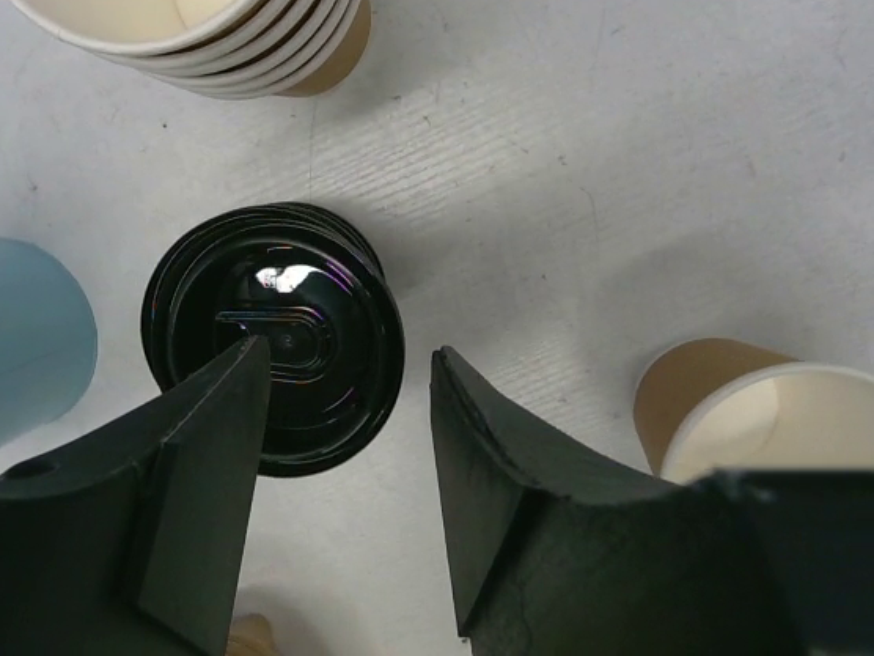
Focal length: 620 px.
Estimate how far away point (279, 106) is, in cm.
29.4
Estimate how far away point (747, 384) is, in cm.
19.3
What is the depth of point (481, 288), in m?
0.292
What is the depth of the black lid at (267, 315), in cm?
21.7
